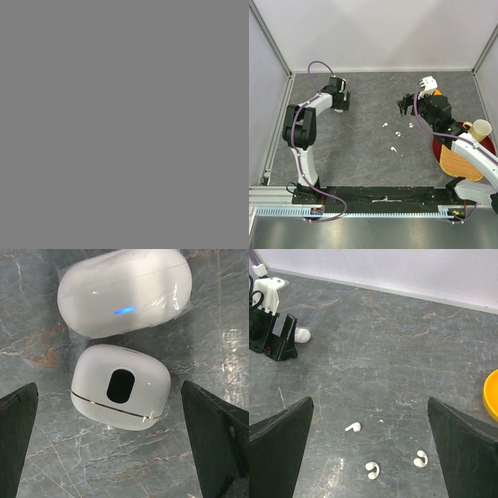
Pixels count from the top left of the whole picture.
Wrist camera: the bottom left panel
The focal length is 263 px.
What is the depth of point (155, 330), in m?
0.15
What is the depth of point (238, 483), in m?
0.08
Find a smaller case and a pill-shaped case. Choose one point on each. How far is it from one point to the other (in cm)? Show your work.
Smaller case: pixel (121, 386), depth ≈ 13.6 cm
Pill-shaped case: pixel (125, 292), depth ≈ 12.2 cm
Gap across the image ≈ 4.5 cm
Depth gap = 13.6 − 12.2 = 1.4 cm
Straight-line distance = √(gap across the image² + depth gap²) = √(4.5² + 1.4²) = 4.7 cm
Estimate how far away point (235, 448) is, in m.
0.09
